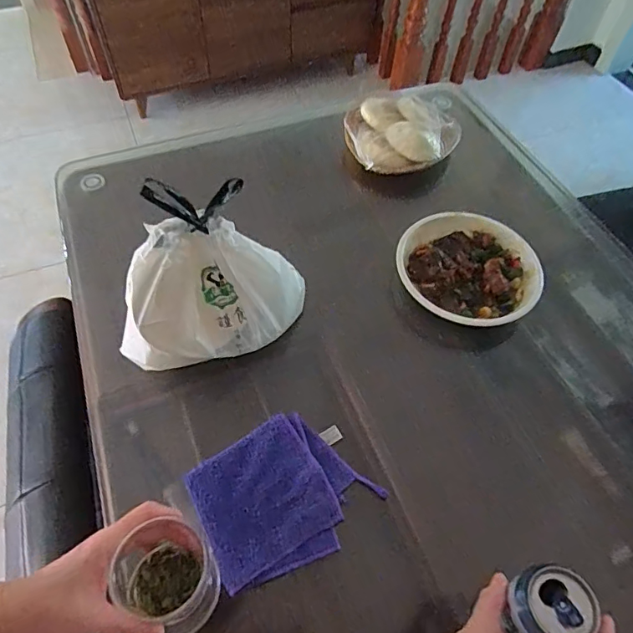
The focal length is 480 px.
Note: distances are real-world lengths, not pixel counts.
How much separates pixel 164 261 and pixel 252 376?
25.4cm

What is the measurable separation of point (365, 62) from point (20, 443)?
2.266m

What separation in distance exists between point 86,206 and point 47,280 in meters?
0.951

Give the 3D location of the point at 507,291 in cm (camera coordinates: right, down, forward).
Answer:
(28.6, -3.8, 73.0)

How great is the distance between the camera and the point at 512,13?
6.846 ft

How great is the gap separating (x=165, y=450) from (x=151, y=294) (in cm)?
27.2

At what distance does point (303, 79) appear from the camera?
2.293 m

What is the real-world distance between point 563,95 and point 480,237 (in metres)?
1.859

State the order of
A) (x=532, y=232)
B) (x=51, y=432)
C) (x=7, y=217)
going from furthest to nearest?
(x=7, y=217)
(x=532, y=232)
(x=51, y=432)

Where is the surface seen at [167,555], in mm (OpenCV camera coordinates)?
(-128, 205, 416)

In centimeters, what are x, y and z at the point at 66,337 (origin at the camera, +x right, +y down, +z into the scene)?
(-41.1, 3.5, 79.0)

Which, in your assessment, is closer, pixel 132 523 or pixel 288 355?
pixel 132 523

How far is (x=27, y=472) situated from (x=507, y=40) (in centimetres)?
244.0

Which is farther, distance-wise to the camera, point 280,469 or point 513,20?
point 513,20

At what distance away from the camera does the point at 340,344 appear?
769 mm

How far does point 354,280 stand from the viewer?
767 millimetres

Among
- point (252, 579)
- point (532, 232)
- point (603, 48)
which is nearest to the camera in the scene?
point (252, 579)

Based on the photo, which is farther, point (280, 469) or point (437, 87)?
point (437, 87)

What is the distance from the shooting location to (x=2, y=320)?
5.273 ft

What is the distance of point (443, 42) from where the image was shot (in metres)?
2.090

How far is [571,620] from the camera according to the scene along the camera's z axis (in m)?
0.385

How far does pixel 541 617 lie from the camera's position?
0.393 metres

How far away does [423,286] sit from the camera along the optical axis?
0.748 m
